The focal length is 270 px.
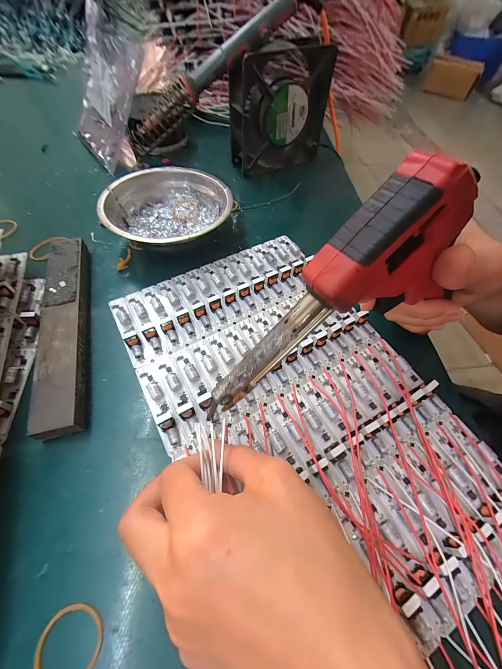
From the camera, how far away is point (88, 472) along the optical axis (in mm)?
178

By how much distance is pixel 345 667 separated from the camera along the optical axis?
0.090 metres

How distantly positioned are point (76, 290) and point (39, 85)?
67.0cm

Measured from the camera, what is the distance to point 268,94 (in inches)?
12.17

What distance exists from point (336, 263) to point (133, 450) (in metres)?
0.175

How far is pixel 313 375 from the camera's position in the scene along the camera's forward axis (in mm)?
218

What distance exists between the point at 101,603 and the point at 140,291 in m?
0.216

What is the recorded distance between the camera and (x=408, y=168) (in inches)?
4.95

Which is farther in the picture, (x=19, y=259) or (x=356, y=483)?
(x=19, y=259)

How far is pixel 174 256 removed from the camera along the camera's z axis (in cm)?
27.2

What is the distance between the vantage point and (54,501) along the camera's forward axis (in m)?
0.170

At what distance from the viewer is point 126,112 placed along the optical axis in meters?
0.353

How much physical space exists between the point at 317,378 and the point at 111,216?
0.819 feet

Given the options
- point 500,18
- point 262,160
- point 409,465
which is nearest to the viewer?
point 409,465

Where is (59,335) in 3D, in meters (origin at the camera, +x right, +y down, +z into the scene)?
(-0.148, 0.001, 0.211)

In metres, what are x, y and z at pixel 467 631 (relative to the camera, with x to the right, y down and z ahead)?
(0.114, 0.157, 0.144)

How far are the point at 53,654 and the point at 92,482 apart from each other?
0.246 ft

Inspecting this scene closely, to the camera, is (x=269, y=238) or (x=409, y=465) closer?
(x=409, y=465)

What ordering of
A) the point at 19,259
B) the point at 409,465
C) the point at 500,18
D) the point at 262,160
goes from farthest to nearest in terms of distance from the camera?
the point at 500,18 > the point at 262,160 > the point at 19,259 > the point at 409,465

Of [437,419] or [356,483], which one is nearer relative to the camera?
[356,483]

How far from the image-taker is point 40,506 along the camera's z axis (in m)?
0.168

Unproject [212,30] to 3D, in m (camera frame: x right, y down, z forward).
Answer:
(-0.060, -0.481, 0.431)

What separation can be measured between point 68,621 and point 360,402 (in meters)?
0.212
